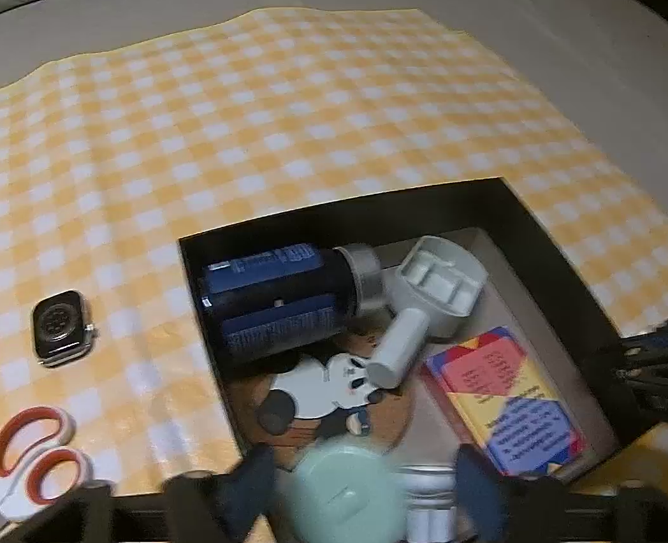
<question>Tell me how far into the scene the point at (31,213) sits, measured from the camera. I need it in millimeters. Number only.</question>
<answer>316</answer>
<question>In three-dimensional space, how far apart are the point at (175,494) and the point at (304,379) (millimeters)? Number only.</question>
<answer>162</answer>
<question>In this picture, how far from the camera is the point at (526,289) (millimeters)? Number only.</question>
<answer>287</answer>
